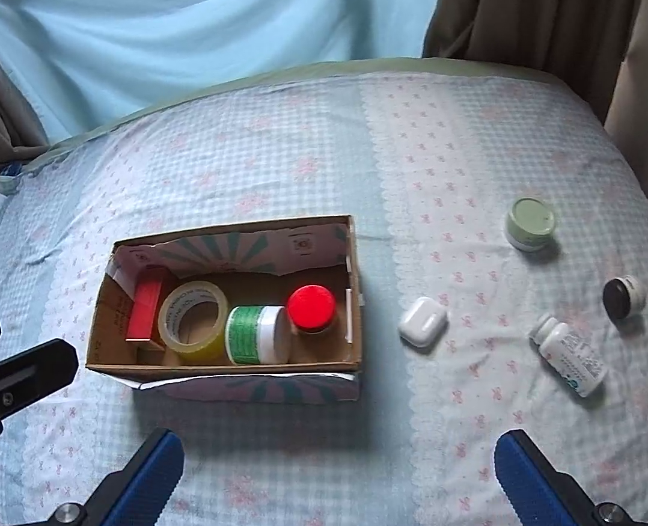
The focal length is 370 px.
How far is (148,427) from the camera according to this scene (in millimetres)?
387

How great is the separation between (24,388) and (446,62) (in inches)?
33.76

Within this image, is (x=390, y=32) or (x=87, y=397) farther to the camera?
(x=390, y=32)

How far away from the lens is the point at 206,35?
83.6 cm

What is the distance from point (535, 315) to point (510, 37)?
0.668 m

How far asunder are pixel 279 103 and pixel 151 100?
587 millimetres

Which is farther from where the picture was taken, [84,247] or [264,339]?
[84,247]

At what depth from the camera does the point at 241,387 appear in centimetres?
34.5

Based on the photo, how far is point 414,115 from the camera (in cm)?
60.3

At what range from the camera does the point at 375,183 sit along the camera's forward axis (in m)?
0.530

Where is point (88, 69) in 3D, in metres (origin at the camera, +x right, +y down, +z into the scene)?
(-0.709, -0.631, 0.846)

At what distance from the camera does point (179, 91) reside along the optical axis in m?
0.979

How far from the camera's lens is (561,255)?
0.428 m

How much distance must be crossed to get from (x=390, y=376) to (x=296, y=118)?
477 mm

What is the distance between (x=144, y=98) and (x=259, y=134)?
63.7 cm

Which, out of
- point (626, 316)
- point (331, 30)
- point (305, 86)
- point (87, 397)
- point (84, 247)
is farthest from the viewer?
point (331, 30)

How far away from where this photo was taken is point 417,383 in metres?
0.380

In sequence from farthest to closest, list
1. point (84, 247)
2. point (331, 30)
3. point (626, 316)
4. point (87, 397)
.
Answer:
point (331, 30) → point (84, 247) → point (87, 397) → point (626, 316)

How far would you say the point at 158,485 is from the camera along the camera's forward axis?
8.4 cm

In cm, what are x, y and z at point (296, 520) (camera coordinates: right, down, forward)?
(-3.1, 26.1, 31.2)

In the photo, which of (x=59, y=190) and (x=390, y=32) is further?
(x=390, y=32)

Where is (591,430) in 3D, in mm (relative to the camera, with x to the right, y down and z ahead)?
(306, 174, 305)

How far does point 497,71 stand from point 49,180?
1067 millimetres
